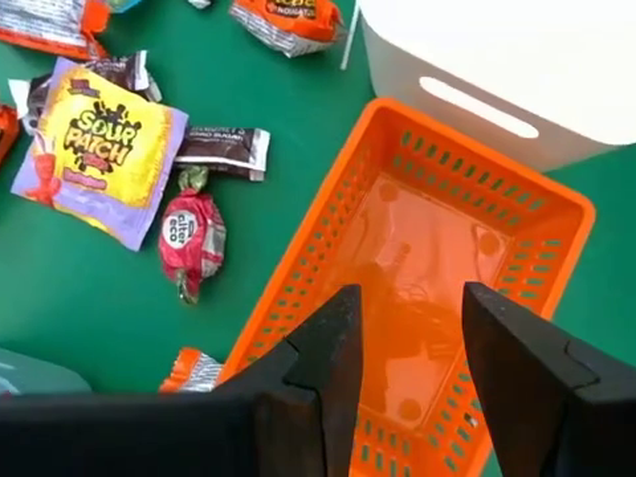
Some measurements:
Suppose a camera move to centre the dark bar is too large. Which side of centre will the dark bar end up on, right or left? right
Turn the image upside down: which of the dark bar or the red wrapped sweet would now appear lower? the dark bar
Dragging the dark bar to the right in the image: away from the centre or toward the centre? toward the centre
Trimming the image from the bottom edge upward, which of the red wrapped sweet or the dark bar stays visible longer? the dark bar
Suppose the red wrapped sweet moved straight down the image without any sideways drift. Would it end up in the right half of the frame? no
